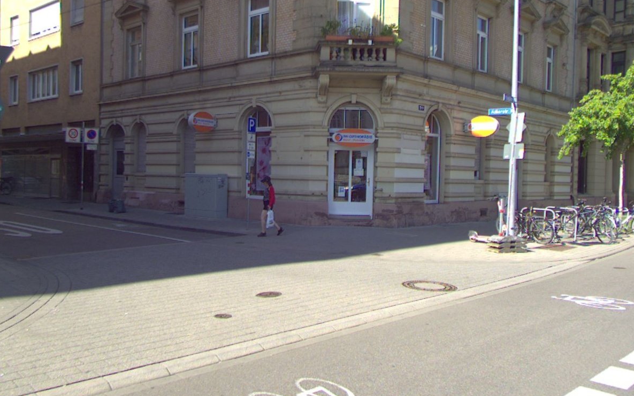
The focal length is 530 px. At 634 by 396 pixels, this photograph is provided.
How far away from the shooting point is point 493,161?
2067 centimetres

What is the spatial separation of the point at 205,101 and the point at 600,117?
14.4 metres

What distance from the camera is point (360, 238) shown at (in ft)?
44.1

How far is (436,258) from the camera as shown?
1092cm

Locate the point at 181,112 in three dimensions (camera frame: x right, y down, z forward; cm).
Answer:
(-519, -314, 1973)

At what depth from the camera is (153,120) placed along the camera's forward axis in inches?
813

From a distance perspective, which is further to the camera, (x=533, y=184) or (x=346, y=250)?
(x=533, y=184)

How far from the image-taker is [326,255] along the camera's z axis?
35.6ft

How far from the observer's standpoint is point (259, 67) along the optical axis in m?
17.4

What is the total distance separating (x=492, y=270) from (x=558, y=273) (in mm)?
1228

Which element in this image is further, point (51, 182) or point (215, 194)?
point (51, 182)

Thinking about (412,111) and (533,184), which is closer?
(412,111)

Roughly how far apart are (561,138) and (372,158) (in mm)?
12230

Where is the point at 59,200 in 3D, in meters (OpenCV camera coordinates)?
(-12.34, 0.11, 24.42)

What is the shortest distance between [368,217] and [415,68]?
4.79 metres

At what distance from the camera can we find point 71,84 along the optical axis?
965 inches

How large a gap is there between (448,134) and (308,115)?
5.35m

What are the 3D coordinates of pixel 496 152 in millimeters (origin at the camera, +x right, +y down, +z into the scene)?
(6713, -1674, 20778)

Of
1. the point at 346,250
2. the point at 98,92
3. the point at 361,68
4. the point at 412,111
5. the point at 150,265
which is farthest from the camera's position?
the point at 98,92

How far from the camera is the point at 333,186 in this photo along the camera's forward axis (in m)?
19.5

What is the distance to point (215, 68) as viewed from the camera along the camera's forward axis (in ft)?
61.2

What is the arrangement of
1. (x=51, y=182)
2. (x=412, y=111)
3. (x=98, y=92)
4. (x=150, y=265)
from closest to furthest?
1. (x=150, y=265)
2. (x=412, y=111)
3. (x=98, y=92)
4. (x=51, y=182)

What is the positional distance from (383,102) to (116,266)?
10.1 meters
